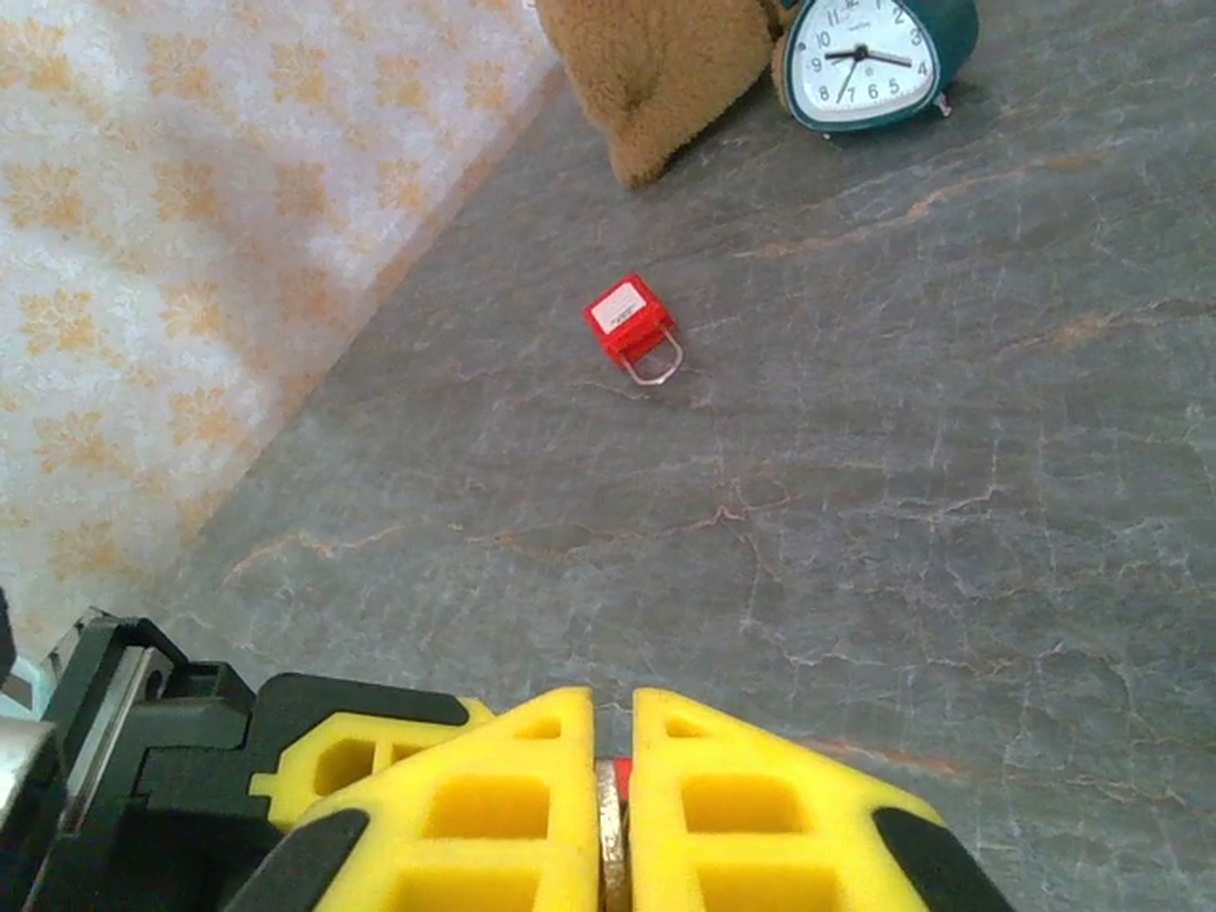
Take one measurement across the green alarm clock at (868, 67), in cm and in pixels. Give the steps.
Actual span ~ 8.8 cm
Opposite edges: (783, 67), (960, 67)
Apparent span = 960 - 783 = 177 px
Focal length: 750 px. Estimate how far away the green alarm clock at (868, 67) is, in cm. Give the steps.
Distance from the camera = focal length * actual span / apparent span = 750 * 8.8 / 177 = 37.3 cm
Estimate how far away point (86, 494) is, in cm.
60.6
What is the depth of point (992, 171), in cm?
34.4
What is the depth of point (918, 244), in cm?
34.4
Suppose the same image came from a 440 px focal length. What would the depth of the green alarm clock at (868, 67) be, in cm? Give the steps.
Distance from the camera = focal length * actual span / apparent span = 440 * 8.8 / 177 = 21.9 cm
